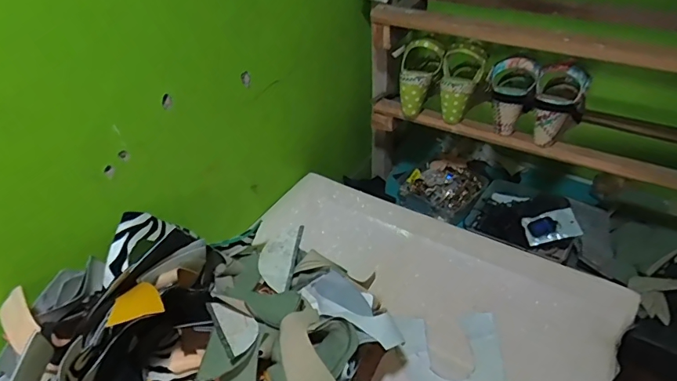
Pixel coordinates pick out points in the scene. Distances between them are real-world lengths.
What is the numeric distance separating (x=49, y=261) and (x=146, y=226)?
115mm

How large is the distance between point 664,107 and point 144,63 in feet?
3.121

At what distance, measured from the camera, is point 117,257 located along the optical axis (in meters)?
0.568

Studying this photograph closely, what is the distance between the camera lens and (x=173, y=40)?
0.585 meters

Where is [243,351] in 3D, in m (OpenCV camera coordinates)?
(-0.104, 0.176, 0.501)

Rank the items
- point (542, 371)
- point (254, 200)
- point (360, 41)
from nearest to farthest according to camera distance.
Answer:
1. point (542, 371)
2. point (254, 200)
3. point (360, 41)

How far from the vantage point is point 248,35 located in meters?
0.692

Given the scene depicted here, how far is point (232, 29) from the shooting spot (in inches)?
26.21

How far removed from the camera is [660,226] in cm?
88.1

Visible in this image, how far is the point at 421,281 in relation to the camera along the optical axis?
737mm

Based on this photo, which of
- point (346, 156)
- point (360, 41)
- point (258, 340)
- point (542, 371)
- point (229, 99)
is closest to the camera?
point (258, 340)

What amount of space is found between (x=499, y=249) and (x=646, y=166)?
26.8 centimetres

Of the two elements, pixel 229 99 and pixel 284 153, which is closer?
pixel 229 99

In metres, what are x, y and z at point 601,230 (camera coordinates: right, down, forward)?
(0.517, 0.079, 0.904)

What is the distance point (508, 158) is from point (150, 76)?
88.1 cm

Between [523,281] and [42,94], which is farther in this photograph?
[523,281]

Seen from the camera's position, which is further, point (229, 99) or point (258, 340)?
point (229, 99)

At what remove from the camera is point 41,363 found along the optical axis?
0.417 metres

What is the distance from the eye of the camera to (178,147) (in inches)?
25.04

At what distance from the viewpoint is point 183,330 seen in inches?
21.56

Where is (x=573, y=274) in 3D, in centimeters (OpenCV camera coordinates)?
(36.7, 13.2, 71.8)

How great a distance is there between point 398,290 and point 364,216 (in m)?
0.164

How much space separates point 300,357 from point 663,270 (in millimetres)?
742
